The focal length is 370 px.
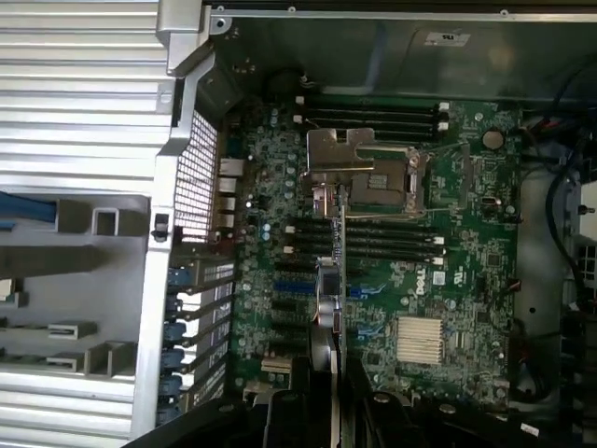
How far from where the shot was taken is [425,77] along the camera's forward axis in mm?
342

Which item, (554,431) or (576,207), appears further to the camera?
(554,431)

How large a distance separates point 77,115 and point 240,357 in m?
0.349

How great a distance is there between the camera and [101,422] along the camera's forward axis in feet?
1.361

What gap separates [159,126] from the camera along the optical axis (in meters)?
0.433

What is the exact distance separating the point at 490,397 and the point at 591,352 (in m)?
0.108

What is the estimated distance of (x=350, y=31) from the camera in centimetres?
27.4

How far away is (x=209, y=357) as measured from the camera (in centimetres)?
33.0

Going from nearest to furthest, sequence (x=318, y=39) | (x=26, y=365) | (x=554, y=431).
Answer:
(x=318, y=39) → (x=554, y=431) → (x=26, y=365)

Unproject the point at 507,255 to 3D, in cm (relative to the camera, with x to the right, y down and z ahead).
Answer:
(21.3, 2.7, 36.9)

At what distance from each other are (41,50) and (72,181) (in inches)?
6.83

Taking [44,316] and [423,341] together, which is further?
[44,316]

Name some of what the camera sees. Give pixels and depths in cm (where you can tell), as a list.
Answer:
- CPU socket (368,177)
- card (332,308): 13.7 cm

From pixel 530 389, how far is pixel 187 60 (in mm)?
427

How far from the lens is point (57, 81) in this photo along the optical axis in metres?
0.451

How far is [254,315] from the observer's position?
0.389 m

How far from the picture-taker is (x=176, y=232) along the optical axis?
0.835 ft

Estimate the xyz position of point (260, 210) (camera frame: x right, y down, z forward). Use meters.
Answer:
(-0.039, -0.019, 0.392)
